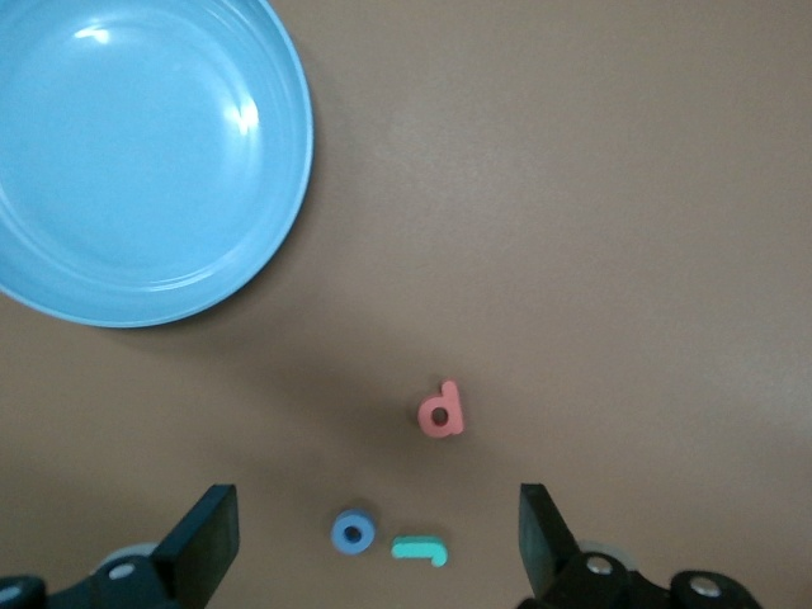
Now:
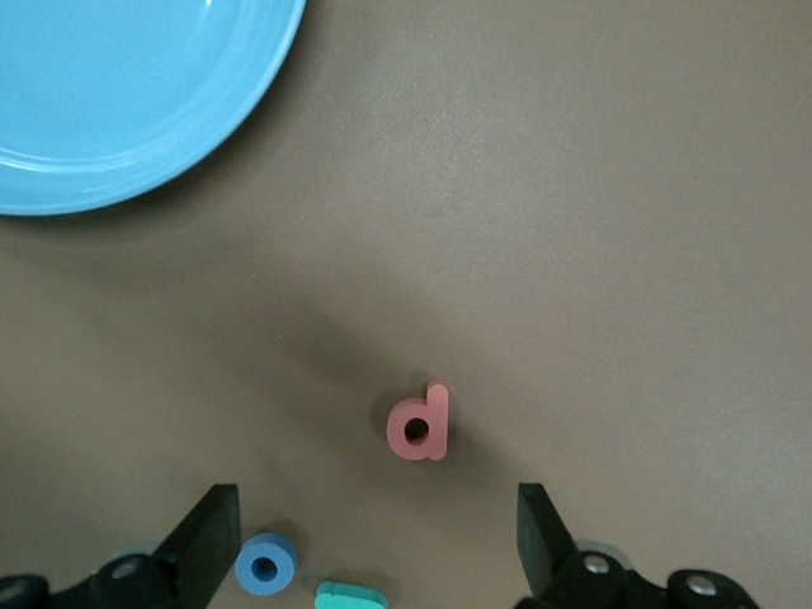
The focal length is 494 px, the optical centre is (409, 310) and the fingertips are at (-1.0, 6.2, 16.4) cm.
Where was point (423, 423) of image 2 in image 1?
[443, 410]
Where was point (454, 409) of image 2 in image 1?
[465, 396]
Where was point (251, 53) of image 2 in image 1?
[283, 188]
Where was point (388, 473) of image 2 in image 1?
[426, 450]
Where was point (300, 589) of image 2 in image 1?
[379, 545]
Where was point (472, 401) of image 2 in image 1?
[479, 389]
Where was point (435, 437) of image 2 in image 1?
[454, 417]
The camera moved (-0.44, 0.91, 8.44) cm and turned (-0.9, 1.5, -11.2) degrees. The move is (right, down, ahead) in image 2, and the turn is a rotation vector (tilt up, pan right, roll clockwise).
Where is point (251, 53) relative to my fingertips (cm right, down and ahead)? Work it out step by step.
Match in image 1: (283, 188)
Lens distortion: small
With the camera's turn undone = (283, 188) rotated by (0.9, -1.5, 11.2) degrees = (296, 155)
Parallax in y = 155 - 53 = 102 px
Pixels from centre = 155 - 310 = -155 px
Depth = (focal length * move down - pixels from centre * move ahead) / parallax = (494 * 0.91 - (-155) * 8.44) / 102 = (449.54 - (-1308.2)) / 102 = 1757.74 / 102 = 17.2 cm
Right of the camera = (x - centre x) * depth / focal length = (251 - 409) * 17.2 / 494 = -5.5 cm
Down from the camera = (y - centre y) * depth / focal length = (53 - 310) * 17.2 / 494 = -8.9 cm
Offset = (right, down, depth) - fingertips = (-5.5, -8.9, 17.2) - (-1.0, 6.2, 16.4) = (-4.5, -15.1, 0.8) cm
If I closed now, would that point be between the fingertips? no
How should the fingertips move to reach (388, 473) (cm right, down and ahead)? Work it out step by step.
Match in image 1: (426, 450)
Lens distortion: small
With the camera's turn undone = (426, 450) rotated by (0.9, -1.5, 11.2) degrees = (386, 441)
Parallax in y = 441 - 473 = -32 px
Pixels from centre = 441 - 310 = 131 px
Depth = (focal length * move down - pixels from centre * move ahead) / parallax = (494 * 0.91 - 131 * 8.44) / (-32) = (449.54 - 1105.64) / (-32) = -656.1 / (-32) = 20.5 cm
Right of the camera = (x - centre x) * depth / focal length = (388 - 409) * 20.5 / 494 = -0.9 cm
Down from the camera = (y - centre y) * depth / focal length = (473 - 310) * 20.5 / 494 = 6.8 cm
Offset = (right, down, depth) - fingertips = (-0.9, 6.8, 20.5) - (-1.0, 6.2, 16.4) = (0.1, 0.6, 4.1) cm
If I closed now, would that point be between the fingertips? no
